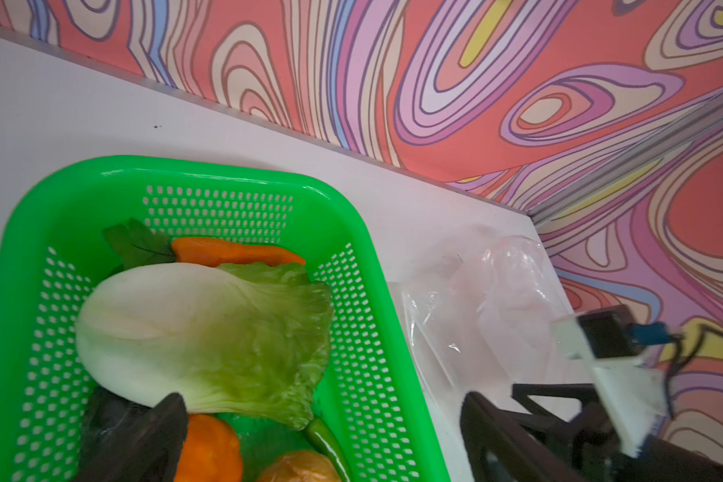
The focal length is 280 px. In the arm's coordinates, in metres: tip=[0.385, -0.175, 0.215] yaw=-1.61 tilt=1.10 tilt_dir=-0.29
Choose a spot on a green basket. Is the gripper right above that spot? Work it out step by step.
Green basket: at (13, 460)
Going straight down, the gripper lands at: (230, 430)
Offset right in the image ~ -0.109 m
Offset up in the image ~ -0.013 m
Image right, in the arm's axes = (cos(yaw), sin(yaw)) = (cos(-1.61), sin(-1.61)) = (-0.039, -0.999)
Image up, in the arm's axes = (-sin(yaw), cos(yaw)) = (0.999, -0.039)
Move = offset right * image right + offset up * image up = -0.109 * (-0.039, -0.999) + (-0.013) * (0.999, -0.039) = (-0.009, 0.109) m
Goal = tip + move = (0.385, -0.175) + (-0.009, 0.109) = (0.376, -0.066) m
Length of the move = sqrt((-0.009)**2 + 0.109**2) = 0.109 m
Lined up (within 0.02 m)? 0.109 >= 0.02, so no
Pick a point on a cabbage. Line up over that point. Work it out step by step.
Cabbage: at (216, 334)
Going straight down, the gripper lands at: (230, 430)
Offset right in the image ~ -0.025 m
Offset up in the image ~ 0.050 m
Image right, in the arm's axes = (cos(yaw), sin(yaw)) = (cos(-1.61), sin(-1.61)) = (-0.039, -0.999)
Image up, in the arm's axes = (-sin(yaw), cos(yaw)) = (0.999, -0.039)
Move = offset right * image right + offset up * image up = -0.025 * (-0.039, -0.999) + 0.050 * (0.999, -0.039) = (0.051, 0.023) m
Goal = tip + move = (0.385, -0.175) + (0.051, 0.023) = (0.436, -0.152) m
Length of the move = sqrt(0.051**2 + 0.023**2) = 0.056 m
Lined up already (within 0.02 m)? 0.056 >= 0.02, so no
